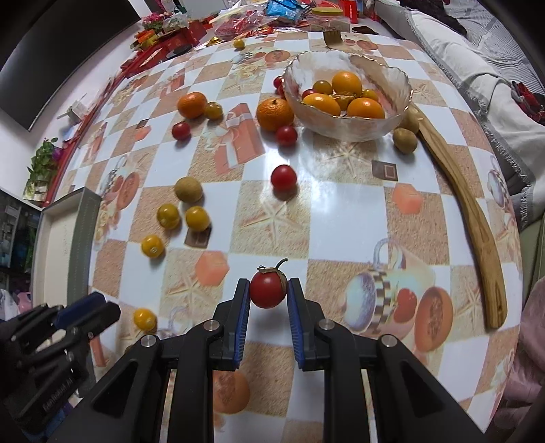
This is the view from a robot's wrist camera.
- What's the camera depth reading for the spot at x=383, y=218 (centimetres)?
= 15.0
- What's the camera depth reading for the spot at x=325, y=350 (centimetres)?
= 6.3
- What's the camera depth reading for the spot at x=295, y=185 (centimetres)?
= 17.3
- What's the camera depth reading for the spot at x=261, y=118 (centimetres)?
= 18.0
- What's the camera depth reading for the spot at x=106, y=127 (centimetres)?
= 30.7
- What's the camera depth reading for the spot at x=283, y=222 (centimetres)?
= 16.6
